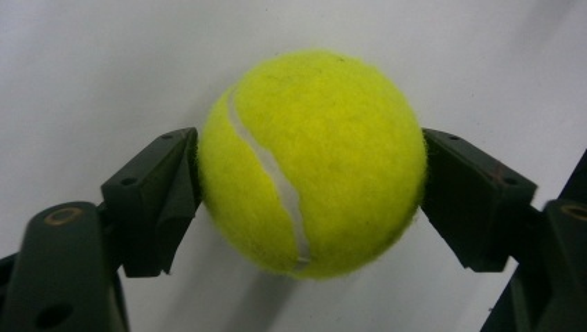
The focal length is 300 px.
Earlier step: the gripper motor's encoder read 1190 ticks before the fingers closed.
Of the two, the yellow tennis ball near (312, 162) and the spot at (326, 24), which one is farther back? the spot at (326, 24)
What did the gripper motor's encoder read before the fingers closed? The encoder read 1190 ticks.
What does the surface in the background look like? It is a plain, whitish surface with soft shadows on it.
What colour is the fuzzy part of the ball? The fuzzy part of the ball is bright yellow-green.
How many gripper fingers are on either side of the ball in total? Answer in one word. Two
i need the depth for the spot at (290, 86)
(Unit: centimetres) 7.4 centimetres
